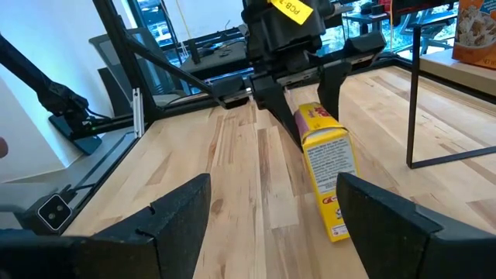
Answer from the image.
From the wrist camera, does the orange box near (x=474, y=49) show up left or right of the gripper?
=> From what I can see, right.
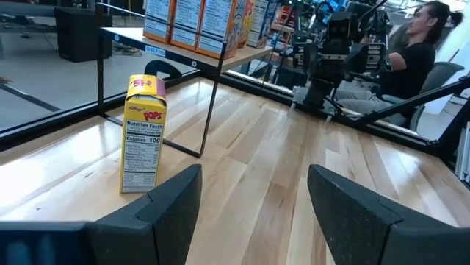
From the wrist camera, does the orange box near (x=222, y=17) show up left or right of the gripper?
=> From what I can see, left.
